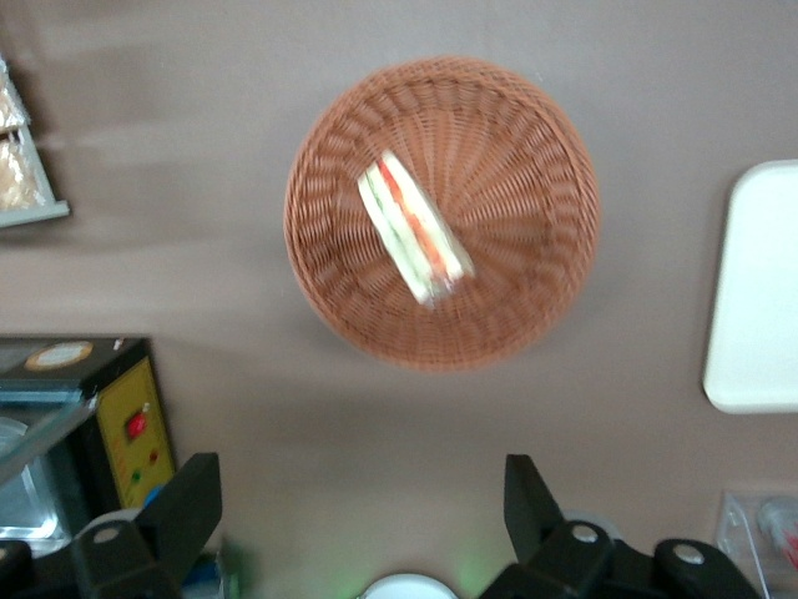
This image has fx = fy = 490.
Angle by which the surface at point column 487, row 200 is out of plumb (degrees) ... 89
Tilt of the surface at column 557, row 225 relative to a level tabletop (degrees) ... 58
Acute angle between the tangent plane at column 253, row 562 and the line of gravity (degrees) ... 90
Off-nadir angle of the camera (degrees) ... 19
